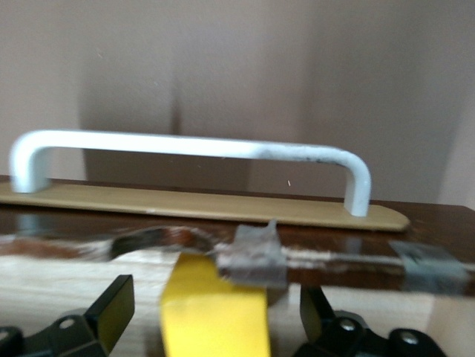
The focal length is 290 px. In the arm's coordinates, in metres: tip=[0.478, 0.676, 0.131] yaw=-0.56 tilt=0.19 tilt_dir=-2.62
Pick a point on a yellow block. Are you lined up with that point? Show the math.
Yellow block: at (211, 316)
Spot straight below the gripper: (220, 284)
Offset right in the picture ≈ 0.000 m
Offset up in the picture ≈ 0.002 m
Picture right, in the arm's axes = (cos(yaw), sin(yaw)) = (cos(-0.56), sin(-0.56)) = (0.847, -0.531)
Picture up, in the arm's axes = (-sin(yaw), cos(yaw)) = (0.531, 0.847)
Move = offset right × picture right + offset up × picture up = 0.000 × (0.847, -0.531) + 0.002 × (0.531, 0.847) = (0.001, 0.002) m
Goal = tip + move = (0.478, 0.676) + (0.001, 0.002) = (0.479, 0.678) m
Length of the move = √(0.001² + 0.002²) = 0.002 m
Lined up (within 0.02 m)? 0.002 < 0.02, so yes
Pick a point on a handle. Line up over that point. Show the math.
Handle: at (28, 155)
Spot straight below the gripper: (220, 284)
Offset right in the picture ≈ -0.087 m
Offset up in the picture ≈ 0.078 m
Picture right, in the arm's axes = (cos(yaw), sin(yaw)) = (cos(-0.56), sin(-0.56)) = (0.847, -0.531)
Picture up, in the arm's axes = (-sin(yaw), cos(yaw)) = (0.531, 0.847)
Move = offset right × picture right + offset up × picture up = -0.087 × (0.847, -0.531) + 0.078 × (0.531, 0.847) = (-0.032, 0.112) m
Goal = tip + move = (0.478, 0.676) + (-0.032, 0.112) = (0.446, 0.788) m
Length of the move = √((-0.032)² + 0.112²) = 0.116 m
Lined up to begin with (within 0.02 m)? 0.116 ≥ 0.02, so no
